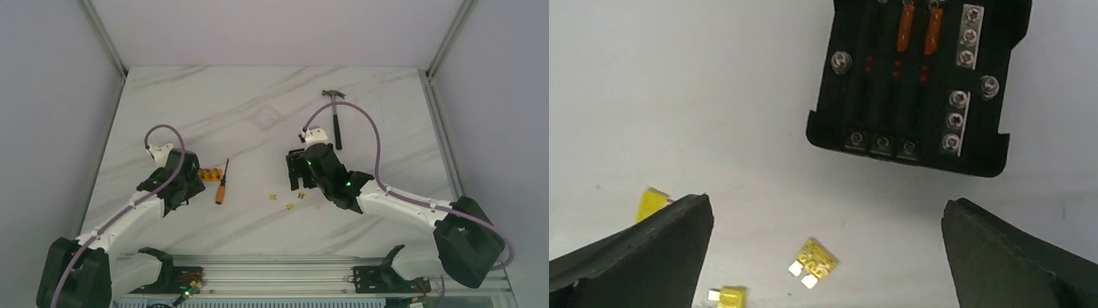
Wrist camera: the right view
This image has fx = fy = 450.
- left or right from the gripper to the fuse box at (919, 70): right
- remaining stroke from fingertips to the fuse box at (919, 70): 7.9cm
